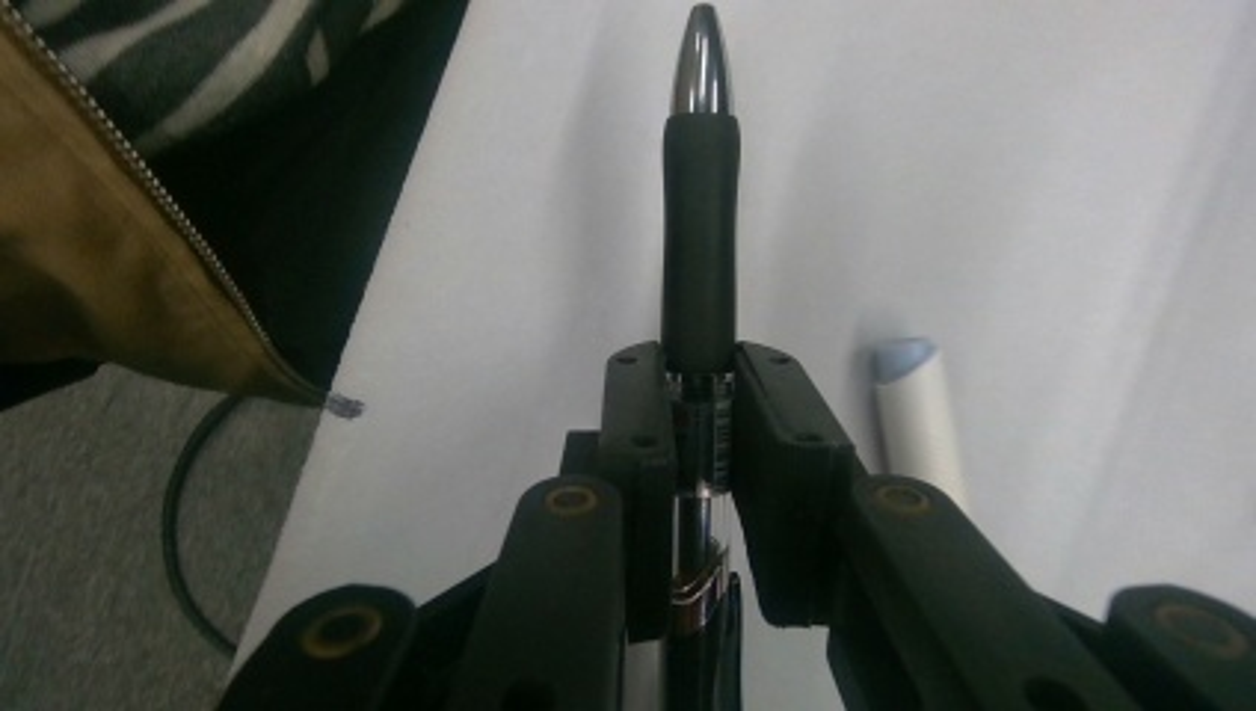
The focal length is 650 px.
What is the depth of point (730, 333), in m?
0.099
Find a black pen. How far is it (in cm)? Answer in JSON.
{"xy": [700, 223], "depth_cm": 9.4}
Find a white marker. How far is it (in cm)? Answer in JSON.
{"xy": [913, 425], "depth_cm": 12.3}
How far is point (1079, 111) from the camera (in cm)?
13.3
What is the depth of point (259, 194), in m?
0.204
